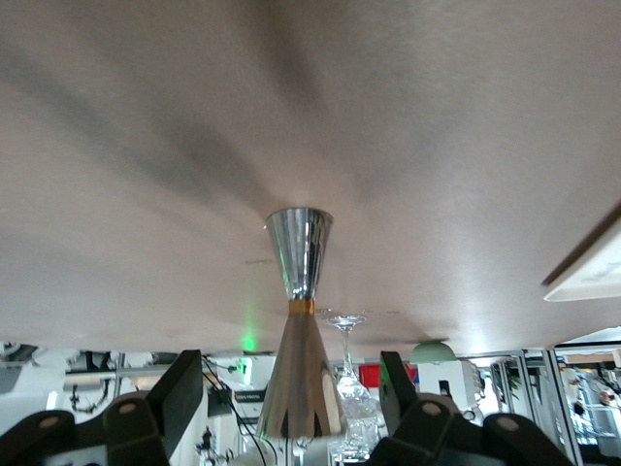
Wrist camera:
[request] How far from the tips of my gripper is the shiny metal cone-shaped cup seen at <303, 403> (cm)? Reply in plain English.
[reply] Distance from the claw tips to the shiny metal cone-shaped cup seen at <303, 403> is estimated at 1.2 centimeters.
